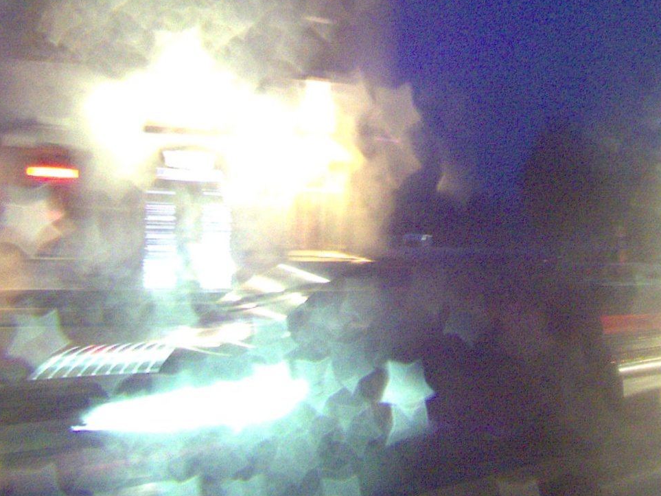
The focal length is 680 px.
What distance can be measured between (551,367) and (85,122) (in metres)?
13.2

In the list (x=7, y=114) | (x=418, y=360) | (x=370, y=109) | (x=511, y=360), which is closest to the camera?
(x=418, y=360)

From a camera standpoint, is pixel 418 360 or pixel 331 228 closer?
pixel 418 360

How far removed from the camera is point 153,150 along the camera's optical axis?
15305 mm

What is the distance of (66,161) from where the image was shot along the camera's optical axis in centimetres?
1500

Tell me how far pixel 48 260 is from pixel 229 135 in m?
4.95

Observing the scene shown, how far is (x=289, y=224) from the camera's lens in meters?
16.4

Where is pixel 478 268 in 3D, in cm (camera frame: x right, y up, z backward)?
(92, -12, -426)

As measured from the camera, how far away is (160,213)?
609 inches

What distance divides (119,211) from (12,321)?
11.5ft

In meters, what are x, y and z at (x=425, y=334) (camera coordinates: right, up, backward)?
(0.50, -0.44, -3.59)

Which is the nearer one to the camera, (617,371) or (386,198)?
(617,371)

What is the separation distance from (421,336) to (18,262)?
13486mm

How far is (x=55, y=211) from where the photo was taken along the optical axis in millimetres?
15159

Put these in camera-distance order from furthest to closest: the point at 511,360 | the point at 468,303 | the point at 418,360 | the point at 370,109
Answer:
the point at 370,109
the point at 468,303
the point at 511,360
the point at 418,360

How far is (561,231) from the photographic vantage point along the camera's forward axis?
36157 mm

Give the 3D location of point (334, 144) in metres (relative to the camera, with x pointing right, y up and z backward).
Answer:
(0.09, 2.44, -16.58)

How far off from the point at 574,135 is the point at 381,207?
850 inches

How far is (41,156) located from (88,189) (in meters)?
1.23

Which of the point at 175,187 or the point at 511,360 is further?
the point at 175,187

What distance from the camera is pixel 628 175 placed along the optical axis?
37262 mm

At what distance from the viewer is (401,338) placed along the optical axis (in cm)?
364

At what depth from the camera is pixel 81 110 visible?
1496cm
